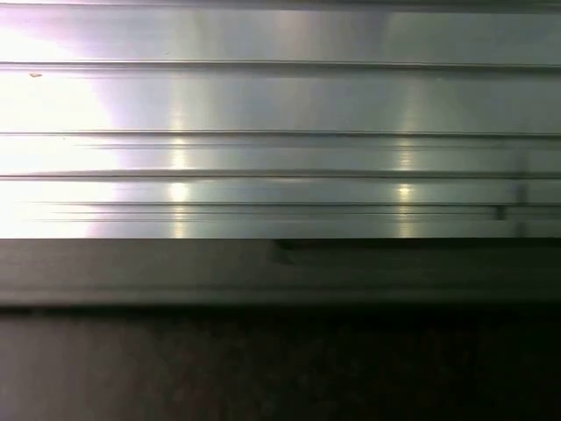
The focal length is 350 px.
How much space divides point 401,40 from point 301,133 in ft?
0.25

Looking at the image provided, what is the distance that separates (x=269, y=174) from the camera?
20.1 centimetres

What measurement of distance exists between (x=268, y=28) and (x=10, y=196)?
0.18 metres

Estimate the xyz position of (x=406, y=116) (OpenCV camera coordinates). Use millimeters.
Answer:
(71, -56, 195)

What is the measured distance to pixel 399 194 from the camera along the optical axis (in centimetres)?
20.4

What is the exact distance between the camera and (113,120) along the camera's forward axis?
19.6 cm

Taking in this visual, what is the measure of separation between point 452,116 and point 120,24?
19.4 cm

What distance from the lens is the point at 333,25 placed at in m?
0.19

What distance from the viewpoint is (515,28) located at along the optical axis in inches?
7.62

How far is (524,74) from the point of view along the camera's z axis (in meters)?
0.20

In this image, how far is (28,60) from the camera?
0.635 ft

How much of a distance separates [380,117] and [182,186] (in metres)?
0.12

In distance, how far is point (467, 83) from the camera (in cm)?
19.5

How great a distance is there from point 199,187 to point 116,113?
0.06 m

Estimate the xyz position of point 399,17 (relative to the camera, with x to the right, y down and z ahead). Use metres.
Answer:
(0.067, -0.112, 0.195)

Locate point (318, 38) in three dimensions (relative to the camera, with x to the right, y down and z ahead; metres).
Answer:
(0.021, -0.099, 0.193)

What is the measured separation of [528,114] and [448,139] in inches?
1.84

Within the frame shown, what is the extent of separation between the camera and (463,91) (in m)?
0.20
